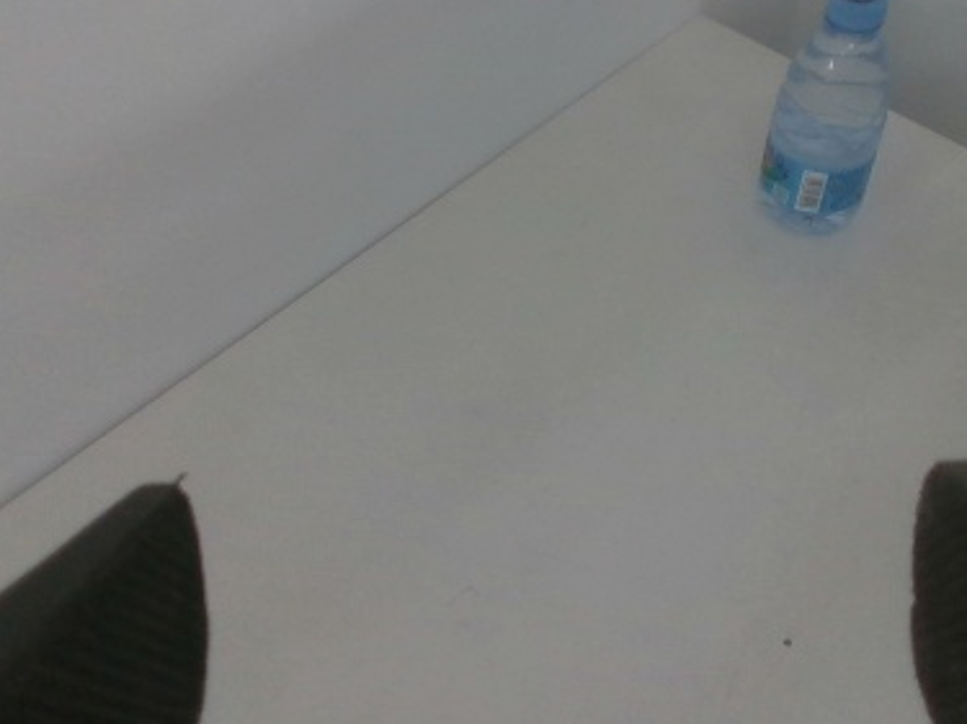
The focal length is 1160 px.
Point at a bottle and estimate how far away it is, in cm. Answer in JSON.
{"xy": [831, 101], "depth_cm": 65.6}
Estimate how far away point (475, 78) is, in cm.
73.1
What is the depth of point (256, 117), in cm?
60.9
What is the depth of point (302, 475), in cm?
63.7
